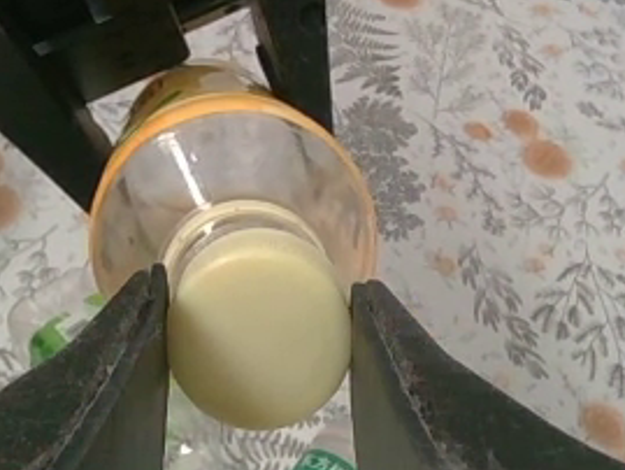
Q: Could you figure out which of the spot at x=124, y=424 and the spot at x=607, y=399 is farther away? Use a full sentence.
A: In terms of distance to the camera, between the spot at x=124, y=424 and the spot at x=607, y=399 the larger belongs to the spot at x=607, y=399.
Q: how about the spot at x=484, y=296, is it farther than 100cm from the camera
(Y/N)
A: N.
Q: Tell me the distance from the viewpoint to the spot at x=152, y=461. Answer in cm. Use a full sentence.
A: The spot at x=152, y=461 lies at roughly 12.1cm from the camera.
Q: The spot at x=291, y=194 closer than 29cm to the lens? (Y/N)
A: Y.
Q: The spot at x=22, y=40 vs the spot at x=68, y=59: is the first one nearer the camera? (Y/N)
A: Y.
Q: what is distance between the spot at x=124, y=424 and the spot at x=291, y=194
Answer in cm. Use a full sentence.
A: distance from the spot at x=124, y=424 to the spot at x=291, y=194 is roughly 8.5cm
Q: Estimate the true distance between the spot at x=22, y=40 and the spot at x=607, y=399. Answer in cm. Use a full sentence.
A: The Euclidean distance from the spot at x=22, y=40 to the spot at x=607, y=399 measures 45.2cm.
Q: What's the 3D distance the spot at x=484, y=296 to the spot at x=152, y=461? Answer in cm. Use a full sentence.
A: The segment joining the spot at x=484, y=296 and the spot at x=152, y=461 has a length of 50.3cm.
